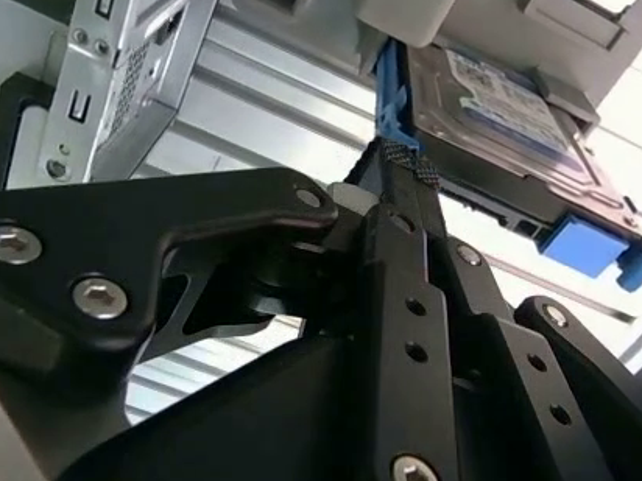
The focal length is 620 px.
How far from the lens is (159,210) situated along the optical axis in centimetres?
9.2

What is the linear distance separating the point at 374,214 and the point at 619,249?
146 millimetres

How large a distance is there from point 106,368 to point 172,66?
0.316m

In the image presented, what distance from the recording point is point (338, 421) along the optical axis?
0.255 ft

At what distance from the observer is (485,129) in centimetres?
23.8

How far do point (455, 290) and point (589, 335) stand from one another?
27 millimetres

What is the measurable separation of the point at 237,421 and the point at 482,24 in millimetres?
310

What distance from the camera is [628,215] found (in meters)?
0.234

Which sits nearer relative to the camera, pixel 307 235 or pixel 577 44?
pixel 307 235

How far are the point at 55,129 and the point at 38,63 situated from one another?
0.023 metres

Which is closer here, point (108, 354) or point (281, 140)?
point (108, 354)

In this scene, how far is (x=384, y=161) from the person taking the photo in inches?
6.08

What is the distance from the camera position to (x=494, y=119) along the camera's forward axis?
0.254 metres

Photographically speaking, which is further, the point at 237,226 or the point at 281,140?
the point at 281,140

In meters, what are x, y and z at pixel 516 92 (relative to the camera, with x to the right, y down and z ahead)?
(0.098, -0.074, 0.303)

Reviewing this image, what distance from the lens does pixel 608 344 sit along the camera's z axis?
1.522 feet

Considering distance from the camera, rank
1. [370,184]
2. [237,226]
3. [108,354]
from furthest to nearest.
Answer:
[370,184], [237,226], [108,354]

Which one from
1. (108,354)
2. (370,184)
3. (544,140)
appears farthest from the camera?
(544,140)

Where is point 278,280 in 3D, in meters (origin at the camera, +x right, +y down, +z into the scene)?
(-0.007, 0.007, 0.110)

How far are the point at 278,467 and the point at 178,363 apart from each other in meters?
0.469

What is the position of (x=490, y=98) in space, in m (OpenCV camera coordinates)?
(0.077, -0.064, 0.275)

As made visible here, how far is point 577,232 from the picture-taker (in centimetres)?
22.5

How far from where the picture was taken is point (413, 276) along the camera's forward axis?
0.102m
